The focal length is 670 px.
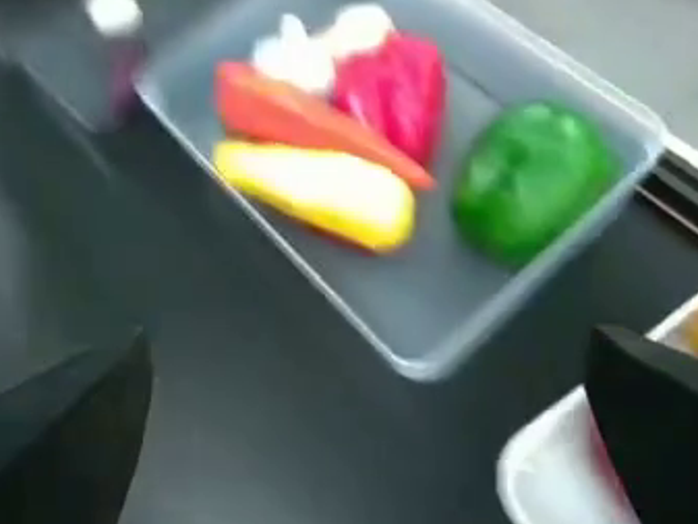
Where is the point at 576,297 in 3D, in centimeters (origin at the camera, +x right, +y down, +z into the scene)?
(12.7, 2.0, 38.3)

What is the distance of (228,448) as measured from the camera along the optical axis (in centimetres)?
37.4

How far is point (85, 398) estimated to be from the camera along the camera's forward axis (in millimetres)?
81

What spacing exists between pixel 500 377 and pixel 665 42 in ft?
4.520

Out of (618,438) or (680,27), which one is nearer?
(618,438)

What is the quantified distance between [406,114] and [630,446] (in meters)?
0.307

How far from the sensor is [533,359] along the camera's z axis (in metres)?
0.372

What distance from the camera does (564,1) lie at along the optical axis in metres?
1.569

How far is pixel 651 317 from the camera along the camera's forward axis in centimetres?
37.2

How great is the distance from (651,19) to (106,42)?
1.369 m

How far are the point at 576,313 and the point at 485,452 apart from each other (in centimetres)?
9.3

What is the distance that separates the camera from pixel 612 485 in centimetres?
32.3

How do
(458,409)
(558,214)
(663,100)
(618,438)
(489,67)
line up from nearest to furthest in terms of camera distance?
1. (618,438)
2. (558,214)
3. (458,409)
4. (489,67)
5. (663,100)

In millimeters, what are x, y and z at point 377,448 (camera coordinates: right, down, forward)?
(15, 100, 364)

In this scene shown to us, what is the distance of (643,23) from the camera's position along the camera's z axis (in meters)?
1.513

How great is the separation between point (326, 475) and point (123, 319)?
0.160 metres

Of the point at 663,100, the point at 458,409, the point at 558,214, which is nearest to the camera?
the point at 558,214

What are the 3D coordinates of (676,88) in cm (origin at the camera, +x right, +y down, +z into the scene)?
(68.5, -36.5, 143.0)

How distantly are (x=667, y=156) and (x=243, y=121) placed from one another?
24.7 centimetres

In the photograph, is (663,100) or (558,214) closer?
(558,214)

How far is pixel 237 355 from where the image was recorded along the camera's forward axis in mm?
397

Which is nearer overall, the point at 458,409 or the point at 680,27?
the point at 458,409

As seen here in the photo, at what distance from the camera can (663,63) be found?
1462 millimetres
